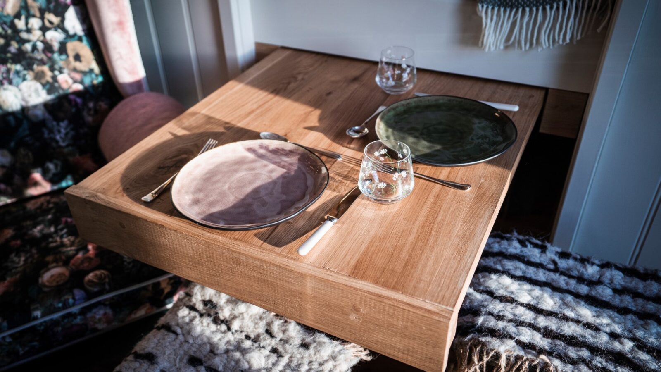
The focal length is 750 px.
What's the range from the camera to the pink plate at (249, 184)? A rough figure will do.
Roughly 1.2m from the viewpoint.

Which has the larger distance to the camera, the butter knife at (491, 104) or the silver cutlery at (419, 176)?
Farther: the butter knife

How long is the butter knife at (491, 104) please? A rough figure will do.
It's 0.2m long.

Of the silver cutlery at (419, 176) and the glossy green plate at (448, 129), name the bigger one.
Looks like the glossy green plate.

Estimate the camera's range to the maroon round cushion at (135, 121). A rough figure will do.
About 1.7m.

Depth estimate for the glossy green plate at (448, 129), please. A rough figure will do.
Its depth is about 1.4m.

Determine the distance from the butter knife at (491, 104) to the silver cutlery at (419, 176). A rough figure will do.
approx 0.3m

